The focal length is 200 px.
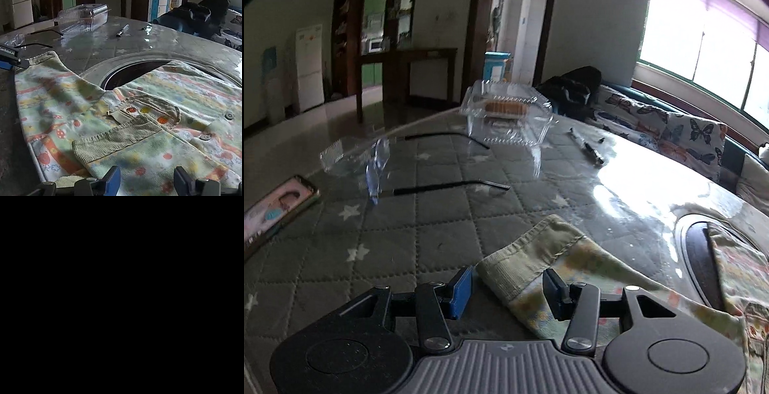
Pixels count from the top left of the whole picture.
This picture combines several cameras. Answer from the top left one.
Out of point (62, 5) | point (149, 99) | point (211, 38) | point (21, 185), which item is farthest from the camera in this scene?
point (62, 5)

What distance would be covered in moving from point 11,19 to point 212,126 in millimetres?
4847

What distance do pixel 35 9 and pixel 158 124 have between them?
522.3 cm

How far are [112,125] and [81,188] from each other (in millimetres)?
158

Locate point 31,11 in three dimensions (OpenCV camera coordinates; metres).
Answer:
(-2.149, -2.107, 4.035)

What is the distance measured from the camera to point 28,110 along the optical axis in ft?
0.881

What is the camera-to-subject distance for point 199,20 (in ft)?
4.589

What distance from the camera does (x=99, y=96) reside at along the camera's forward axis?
0.286 meters

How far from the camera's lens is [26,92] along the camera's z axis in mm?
314

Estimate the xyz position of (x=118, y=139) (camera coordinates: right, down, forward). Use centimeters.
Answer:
(-0.3, 4.4, 20.7)

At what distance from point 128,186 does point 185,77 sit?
253mm

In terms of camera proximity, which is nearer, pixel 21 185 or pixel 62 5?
pixel 21 185

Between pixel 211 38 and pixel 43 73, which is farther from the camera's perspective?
pixel 211 38

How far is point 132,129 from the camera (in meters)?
0.223

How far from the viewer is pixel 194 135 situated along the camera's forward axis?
0.732 ft

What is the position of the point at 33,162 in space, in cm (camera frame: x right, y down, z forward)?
(-9.9, 6.8, 19.4)

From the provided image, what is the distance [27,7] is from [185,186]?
4.900m

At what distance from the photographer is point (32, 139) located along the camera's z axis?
214mm

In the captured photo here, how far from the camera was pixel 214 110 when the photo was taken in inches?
10.57

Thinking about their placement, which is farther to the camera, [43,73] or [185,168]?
[43,73]

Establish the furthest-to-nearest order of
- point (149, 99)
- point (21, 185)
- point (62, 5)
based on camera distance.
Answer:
1. point (62, 5)
2. point (149, 99)
3. point (21, 185)

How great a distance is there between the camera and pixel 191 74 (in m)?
0.361

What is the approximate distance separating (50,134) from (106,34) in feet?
1.437
